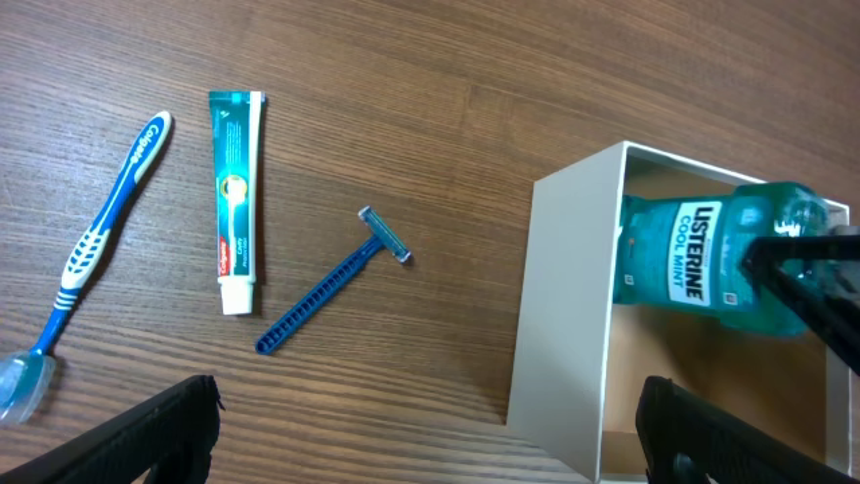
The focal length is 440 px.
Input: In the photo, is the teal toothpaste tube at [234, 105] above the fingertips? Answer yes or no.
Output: Yes
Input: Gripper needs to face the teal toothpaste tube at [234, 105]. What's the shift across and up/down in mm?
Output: 125 left and 29 up
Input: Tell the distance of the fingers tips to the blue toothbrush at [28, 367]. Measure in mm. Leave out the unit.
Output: 252
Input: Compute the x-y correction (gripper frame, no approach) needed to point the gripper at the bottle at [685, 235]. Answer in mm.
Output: 135 right and 25 down
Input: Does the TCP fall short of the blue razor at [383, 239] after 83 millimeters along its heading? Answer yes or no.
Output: Yes
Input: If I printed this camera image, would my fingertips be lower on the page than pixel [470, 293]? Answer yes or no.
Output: Yes
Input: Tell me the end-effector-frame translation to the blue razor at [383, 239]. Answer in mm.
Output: 31 left, 54 down and 191 forward
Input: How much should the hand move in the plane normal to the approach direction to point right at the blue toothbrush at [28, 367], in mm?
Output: 212 left and 87 down
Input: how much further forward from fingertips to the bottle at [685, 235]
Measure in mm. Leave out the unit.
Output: 136
